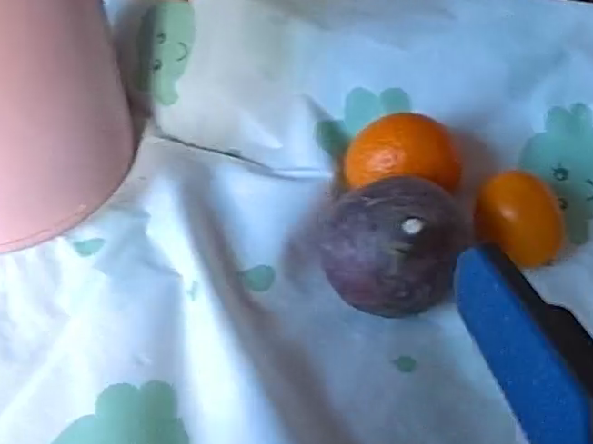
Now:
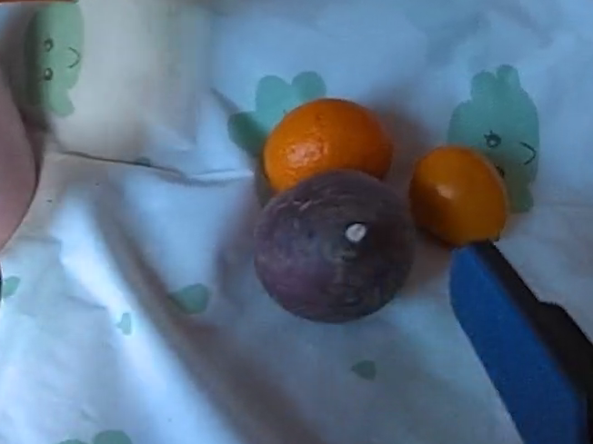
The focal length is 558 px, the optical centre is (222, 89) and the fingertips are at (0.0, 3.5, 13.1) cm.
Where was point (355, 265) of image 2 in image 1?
[409, 259]
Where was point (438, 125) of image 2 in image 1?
[511, 152]
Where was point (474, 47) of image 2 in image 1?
[553, 83]
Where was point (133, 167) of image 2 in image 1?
[223, 157]
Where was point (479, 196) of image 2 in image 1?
[537, 220]
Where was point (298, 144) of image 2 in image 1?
[376, 151]
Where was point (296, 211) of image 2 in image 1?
[363, 205]
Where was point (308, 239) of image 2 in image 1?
[370, 232]
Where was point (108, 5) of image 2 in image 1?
[218, 8]
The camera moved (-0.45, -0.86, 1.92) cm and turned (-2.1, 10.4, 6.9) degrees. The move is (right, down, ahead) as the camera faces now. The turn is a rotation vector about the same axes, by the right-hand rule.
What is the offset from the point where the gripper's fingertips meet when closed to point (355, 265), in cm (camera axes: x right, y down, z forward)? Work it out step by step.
Match in image 1: (409, 259)
Lens distortion: noticeable, but triangulation still works here
With the camera's turn undone = (409, 259) rotated by (2.1, -10.4, -6.9) degrees = (317, 213)
Disparity in y = 213 - 265 = -52 px
Pixels from centre = 213 - 89 = 124 px
Depth = (focal length * move down - pixels from centre * move ahead) / disparity = (558 * (-0.86) - 124 * 1.92) / (-52) = (-479.88 - 238.08) / (-52) = -717.96 / (-52) = 13.8 cm
Right of the camera: about 3.5 cm
Down from the camera: about 4.6 cm
Offset = (right, down, depth) - fingertips = (3.5, 4.6, 13.8) - (0.0, 3.5, 13.1) = (3.5, 1.1, 0.7) cm
Would the fingertips close on that exact spot? maybe
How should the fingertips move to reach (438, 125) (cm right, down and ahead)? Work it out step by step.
Match in image 1: (511, 152)
Lens distortion: too large to triangulate
Depth by eye: about 22.8 cm
Right of the camera: about 9.3 cm
Down from the camera: about 1.6 cm
Offset = (right, down, depth) - fingertips = (9.3, 1.6, 22.8) - (0.0, 3.5, 13.1) = (9.3, -1.9, 9.7) cm
Would the fingertips close on that exact spot? no
